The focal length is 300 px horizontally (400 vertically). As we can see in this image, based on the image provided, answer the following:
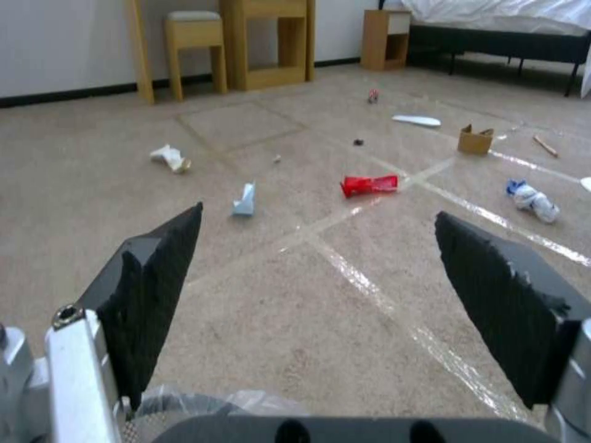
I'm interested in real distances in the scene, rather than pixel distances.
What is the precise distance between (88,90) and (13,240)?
5.120ft

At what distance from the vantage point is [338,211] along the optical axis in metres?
0.986

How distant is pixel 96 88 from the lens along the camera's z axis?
6.867 ft

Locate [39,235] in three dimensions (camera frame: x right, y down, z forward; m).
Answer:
(-0.749, 0.035, 0.863)

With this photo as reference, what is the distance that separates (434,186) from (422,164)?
18.3 centimetres

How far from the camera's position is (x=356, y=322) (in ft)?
2.109

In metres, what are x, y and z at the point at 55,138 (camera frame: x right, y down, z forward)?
(-1.192, -0.301, 1.467)

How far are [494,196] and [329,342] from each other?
2.769ft

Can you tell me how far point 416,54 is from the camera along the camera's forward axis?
350.2 cm

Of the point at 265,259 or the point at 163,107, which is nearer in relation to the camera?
the point at 265,259

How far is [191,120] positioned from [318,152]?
816mm

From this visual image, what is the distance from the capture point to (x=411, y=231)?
91.0 cm

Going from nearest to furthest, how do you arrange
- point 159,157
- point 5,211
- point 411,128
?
point 5,211 → point 159,157 → point 411,128

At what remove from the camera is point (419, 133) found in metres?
1.596

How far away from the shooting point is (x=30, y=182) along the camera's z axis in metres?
1.117

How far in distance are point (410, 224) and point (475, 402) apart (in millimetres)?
479

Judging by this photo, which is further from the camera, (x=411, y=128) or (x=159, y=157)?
(x=411, y=128)

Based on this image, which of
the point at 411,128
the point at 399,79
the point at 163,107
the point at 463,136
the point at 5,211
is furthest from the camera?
the point at 399,79

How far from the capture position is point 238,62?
228.3cm

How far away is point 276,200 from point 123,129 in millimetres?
1073

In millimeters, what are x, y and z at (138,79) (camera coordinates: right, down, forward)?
(-1108, -744, 2095)

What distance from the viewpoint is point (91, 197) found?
3.399 feet

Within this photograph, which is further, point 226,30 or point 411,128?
point 226,30
